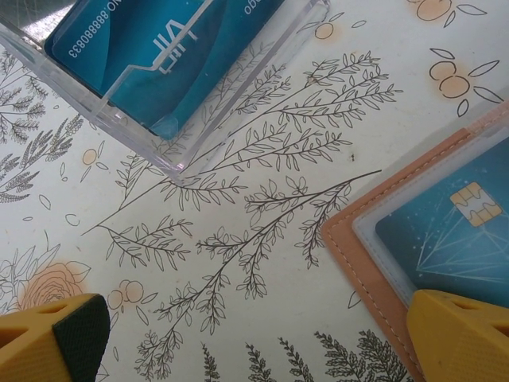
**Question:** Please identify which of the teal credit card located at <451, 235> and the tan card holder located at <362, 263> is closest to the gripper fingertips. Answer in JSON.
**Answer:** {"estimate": "tan card holder"}

